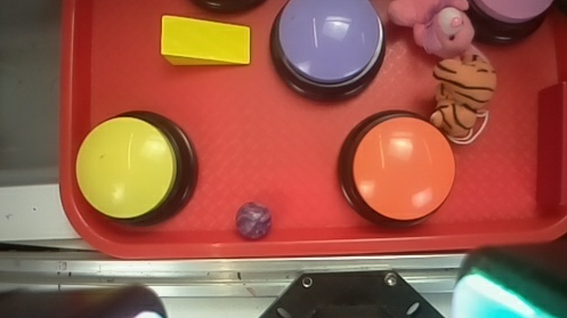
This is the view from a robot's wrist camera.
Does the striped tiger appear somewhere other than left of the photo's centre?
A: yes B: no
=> A
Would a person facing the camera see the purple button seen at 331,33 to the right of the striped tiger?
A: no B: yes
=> B
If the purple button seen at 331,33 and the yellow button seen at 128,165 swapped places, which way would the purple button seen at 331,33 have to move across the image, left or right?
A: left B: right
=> A
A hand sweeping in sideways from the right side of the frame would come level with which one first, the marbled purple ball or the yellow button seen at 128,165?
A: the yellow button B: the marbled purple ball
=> B
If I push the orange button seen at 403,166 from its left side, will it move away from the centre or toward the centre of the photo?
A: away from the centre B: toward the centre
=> A
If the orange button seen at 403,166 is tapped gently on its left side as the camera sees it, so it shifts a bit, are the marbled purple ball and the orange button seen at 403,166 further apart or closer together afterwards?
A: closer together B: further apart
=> B
